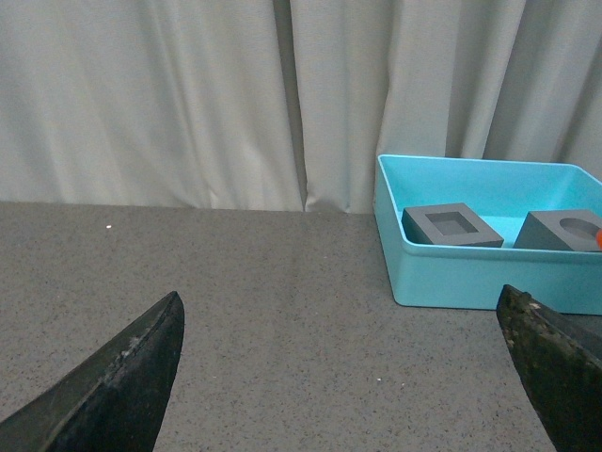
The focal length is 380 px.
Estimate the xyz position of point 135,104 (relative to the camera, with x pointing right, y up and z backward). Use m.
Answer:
(-0.245, 0.188, -0.554)

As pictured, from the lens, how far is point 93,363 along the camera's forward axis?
0.071 meters

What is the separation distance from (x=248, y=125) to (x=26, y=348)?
403 mm

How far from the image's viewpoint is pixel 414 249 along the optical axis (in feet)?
1.336

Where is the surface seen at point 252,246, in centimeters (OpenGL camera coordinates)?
(-7.2, -2.2, -56.6)

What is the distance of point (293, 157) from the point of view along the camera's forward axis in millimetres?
593

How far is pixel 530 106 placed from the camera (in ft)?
1.858

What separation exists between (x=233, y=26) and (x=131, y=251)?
34.4 centimetres

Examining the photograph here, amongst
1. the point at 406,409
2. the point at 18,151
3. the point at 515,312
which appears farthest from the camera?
the point at 18,151

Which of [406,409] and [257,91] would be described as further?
[257,91]

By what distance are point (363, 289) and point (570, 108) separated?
0.445 metres

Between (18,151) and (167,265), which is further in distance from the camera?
(18,151)

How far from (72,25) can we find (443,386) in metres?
0.637

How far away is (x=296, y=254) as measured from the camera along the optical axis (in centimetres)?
55.3

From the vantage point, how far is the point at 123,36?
0.508 metres

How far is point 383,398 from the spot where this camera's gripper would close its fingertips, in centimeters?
30.7

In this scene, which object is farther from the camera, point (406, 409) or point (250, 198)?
point (250, 198)

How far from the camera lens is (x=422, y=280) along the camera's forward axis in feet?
1.427

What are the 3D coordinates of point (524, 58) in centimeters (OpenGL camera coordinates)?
(32.5, 25.1, -54.0)

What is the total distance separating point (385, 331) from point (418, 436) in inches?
4.73

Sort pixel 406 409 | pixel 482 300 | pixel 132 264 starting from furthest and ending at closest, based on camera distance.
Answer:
1. pixel 132 264
2. pixel 482 300
3. pixel 406 409

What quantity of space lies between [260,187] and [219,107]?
0.143 metres

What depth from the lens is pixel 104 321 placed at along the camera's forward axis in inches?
17.13

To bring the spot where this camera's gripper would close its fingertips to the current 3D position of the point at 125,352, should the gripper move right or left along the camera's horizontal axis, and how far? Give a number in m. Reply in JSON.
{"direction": "left", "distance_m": 0.045}

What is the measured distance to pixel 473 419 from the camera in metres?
0.348

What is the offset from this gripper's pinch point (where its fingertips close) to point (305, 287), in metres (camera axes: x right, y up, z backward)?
(-0.004, -0.055, -0.391)

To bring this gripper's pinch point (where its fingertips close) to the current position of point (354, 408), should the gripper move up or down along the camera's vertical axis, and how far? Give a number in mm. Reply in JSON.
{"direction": "down", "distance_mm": 149}
